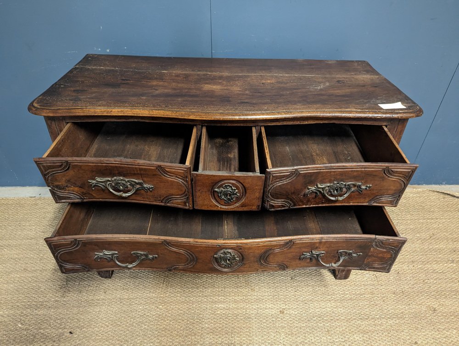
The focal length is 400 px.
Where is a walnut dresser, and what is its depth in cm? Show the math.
Pixel: (224, 165)
Endpoints: (34, 159), (414, 167)
Size in the image = sqrt((414 - 34)^2 + (167 - 159)^2) = 380 px
Real size ≈ 119.9 cm
Depth = focal length * real size / size in the image = 400 * 119.9 / 380 = 126.2 cm
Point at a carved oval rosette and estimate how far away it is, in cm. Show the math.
Pixel: (228, 193)
Endpoints: (210, 195), (245, 191)
Size in the image = sqrt((245 - 210)^2 + (195 - 191)^2) = 35 px
Real size ≈ 10.2 cm
Depth = focal length * real size / size in the image = 400 * 10.2 / 35 = 116.6 cm
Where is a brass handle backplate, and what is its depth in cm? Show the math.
Pixel: (336, 190)
Endpoints: (304, 192), (371, 186)
Size in the image = sqrt((371 - 304)^2 + (192 - 186)^2) = 67 px
Real size ≈ 20.0 cm
Depth = focal length * real size / size in the image = 400 * 20.0 / 67 = 119.4 cm
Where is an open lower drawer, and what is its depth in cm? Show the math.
Pixel: (224, 238)
Endpoints: (47, 238), (403, 241)
Size in the image = sqrt((403 - 47)^2 + (241 - 238)^2) = 356 px
Real size ≈ 114.3 cm
Depth = focal length * real size / size in the image = 400 * 114.3 / 356 = 128.4 cm
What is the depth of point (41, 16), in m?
1.463
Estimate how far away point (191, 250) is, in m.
1.222
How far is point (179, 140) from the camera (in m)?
1.410
